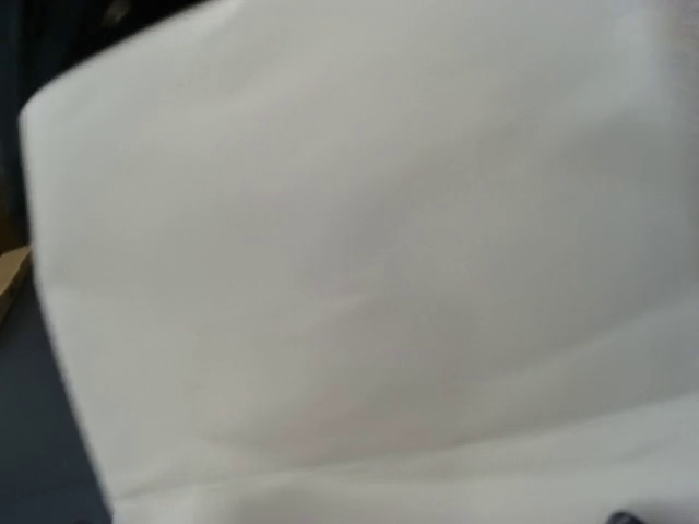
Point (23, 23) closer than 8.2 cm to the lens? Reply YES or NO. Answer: NO.
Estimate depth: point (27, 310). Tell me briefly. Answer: Approximately 71.9 cm.
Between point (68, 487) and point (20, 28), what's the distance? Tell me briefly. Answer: Close to 48.8 cm.
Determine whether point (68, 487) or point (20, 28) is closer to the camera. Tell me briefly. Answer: That would be point (20, 28).
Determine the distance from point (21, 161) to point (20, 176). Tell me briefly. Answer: About 0.4 cm apart.
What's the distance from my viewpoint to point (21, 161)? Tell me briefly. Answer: It's 11.6 cm away.
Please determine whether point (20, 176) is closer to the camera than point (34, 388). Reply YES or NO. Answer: YES.
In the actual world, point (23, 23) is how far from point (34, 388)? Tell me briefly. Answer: Best guess: 59.8 cm.
